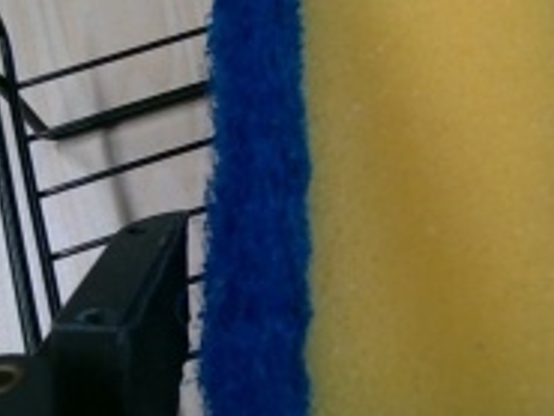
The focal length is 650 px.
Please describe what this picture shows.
The picture shows a close-up of a yellow item with a blue textured layer along its side, in front of a black wire rack on a pale surface, with a dark gripper part at the lower left.
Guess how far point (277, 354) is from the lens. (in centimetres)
5.0
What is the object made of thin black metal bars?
A wire rack
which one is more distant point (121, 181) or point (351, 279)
point (121, 181)
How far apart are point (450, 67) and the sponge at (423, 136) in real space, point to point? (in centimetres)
0.7
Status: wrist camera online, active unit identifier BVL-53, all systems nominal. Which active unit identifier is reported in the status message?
The reported active unit identifier is BVL-53.
